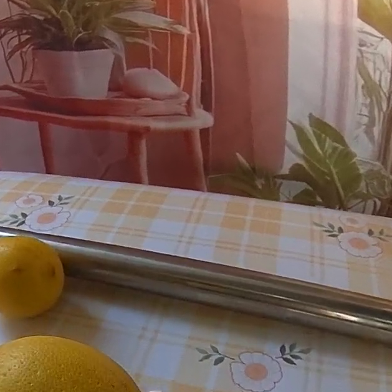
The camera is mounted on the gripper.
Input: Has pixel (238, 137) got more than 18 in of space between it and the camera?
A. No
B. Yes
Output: B
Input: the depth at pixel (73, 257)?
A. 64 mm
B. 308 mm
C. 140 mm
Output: B
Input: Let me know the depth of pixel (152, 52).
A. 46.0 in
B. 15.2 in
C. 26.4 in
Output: C
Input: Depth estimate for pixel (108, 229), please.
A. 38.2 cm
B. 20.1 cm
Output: A
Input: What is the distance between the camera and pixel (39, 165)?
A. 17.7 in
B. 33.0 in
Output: B
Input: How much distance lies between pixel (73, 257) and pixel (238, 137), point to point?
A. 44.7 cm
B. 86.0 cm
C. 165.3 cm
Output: A
